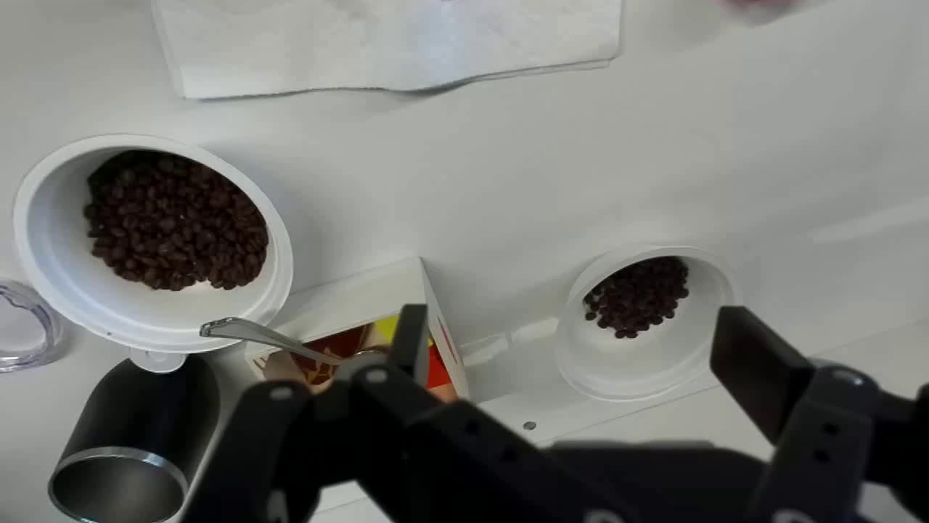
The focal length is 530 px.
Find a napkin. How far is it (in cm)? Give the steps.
Location: (393, 48)
Edges: (163, 50), (618, 50)
Apparent size = 618 - 163 = 455 px
Actual size ≈ 28.3 cm
Depth = focal length * actual size / apparent size = 530 * 28.3 / 455 = 33.0 cm
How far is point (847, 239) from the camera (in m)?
0.477
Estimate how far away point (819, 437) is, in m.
0.089
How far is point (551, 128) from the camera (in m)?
0.378
